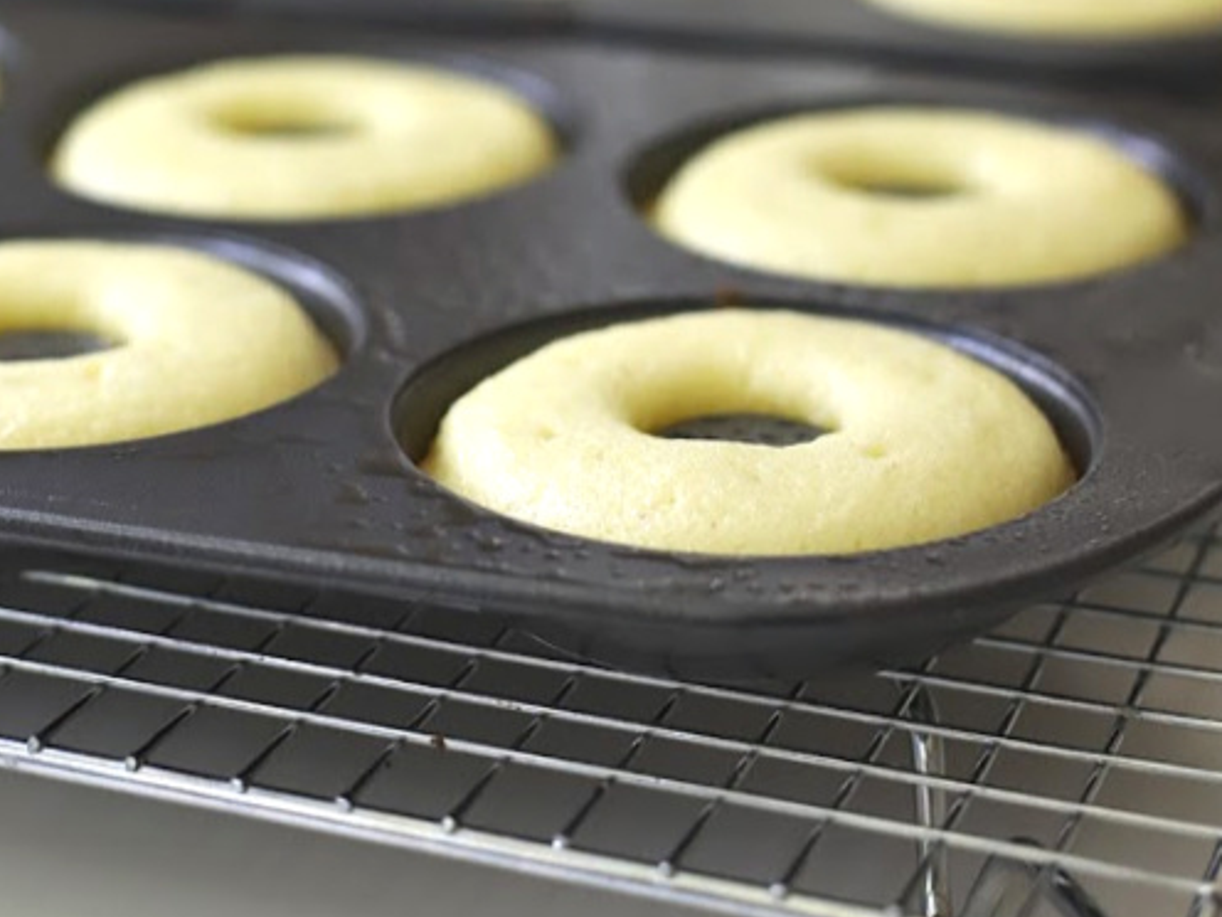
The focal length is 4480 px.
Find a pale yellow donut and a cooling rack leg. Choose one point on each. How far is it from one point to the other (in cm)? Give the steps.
Pale yellow donut: pixel (750, 496), depth ≈ 54.0 cm
Cooling rack leg: pixel (930, 804), depth ≈ 50.3 cm
Difference across the image ≈ 3.6 cm
Depth difference = 54.0 − 50.3 = 3.7 cm
Straight-line distance = √(difference across the image² + depth difference²) = √(3.6² + 3.7²) = 5.2 cm
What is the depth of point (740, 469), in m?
0.545
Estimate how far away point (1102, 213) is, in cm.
63.7
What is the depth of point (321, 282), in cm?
61.5
